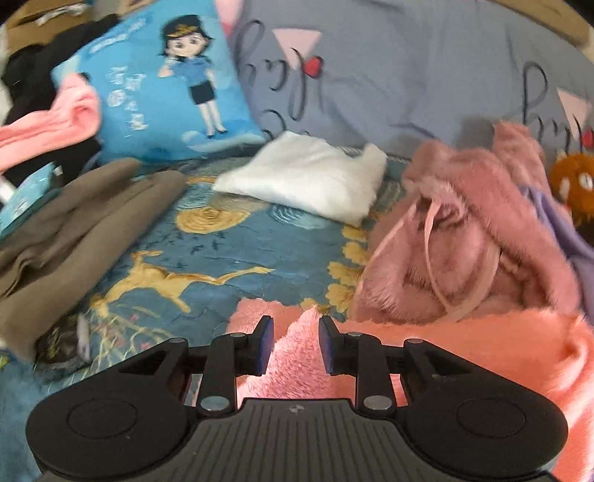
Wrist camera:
additional distance pixel 98,142 beyond pixel 237,300:
13.3 centimetres
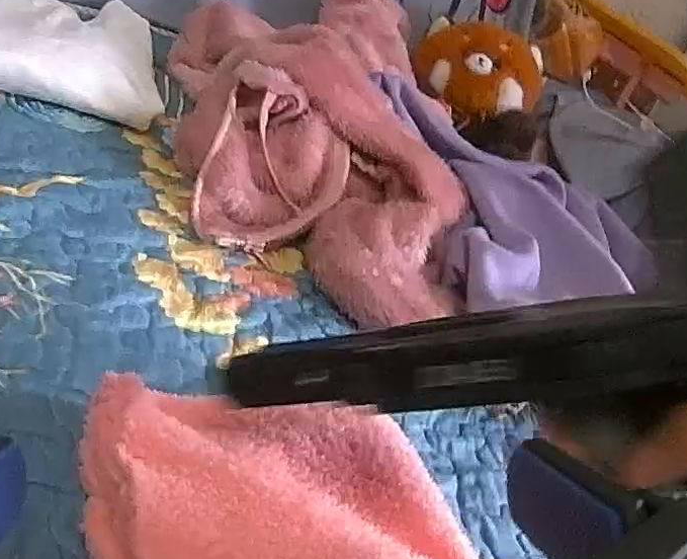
additional distance the white cloth at 45,55 beyond the blue quilt at 14,227:
12.9 centimetres
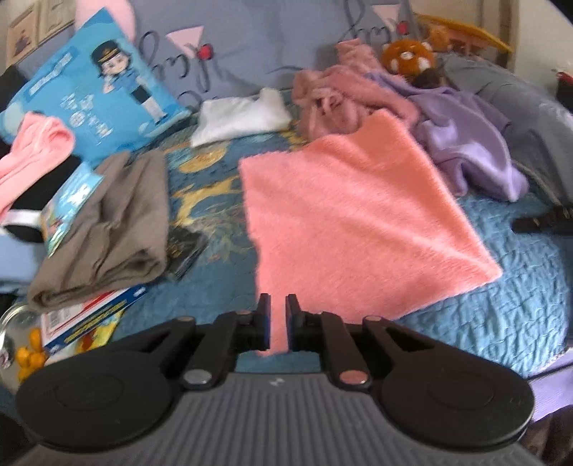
additional distance the white cloth at 240,115 beyond the folded brown cloth at 107,222:
19.6 centimetres
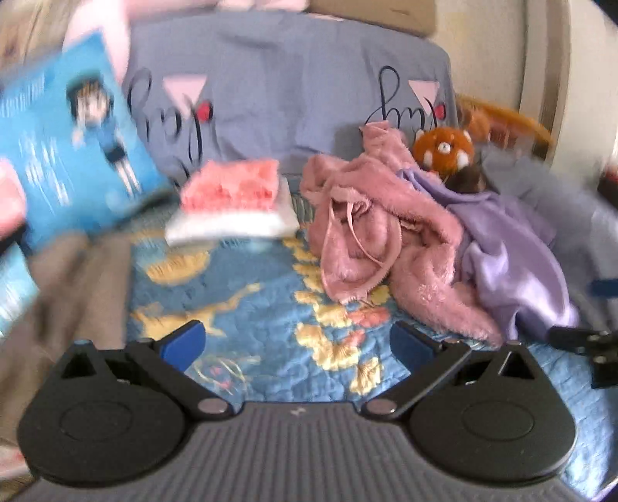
additional distance pixel 87,92 beyond pixel 406,330:
23.7 centimetres
